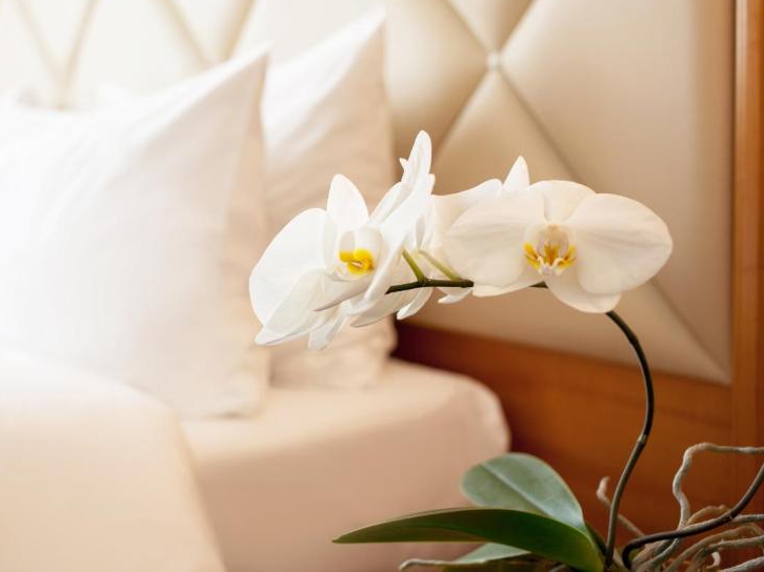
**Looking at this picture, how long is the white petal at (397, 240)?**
about 6.0 cm

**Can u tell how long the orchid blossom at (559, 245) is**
about 9.0 cm

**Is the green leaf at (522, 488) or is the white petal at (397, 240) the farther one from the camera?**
the green leaf

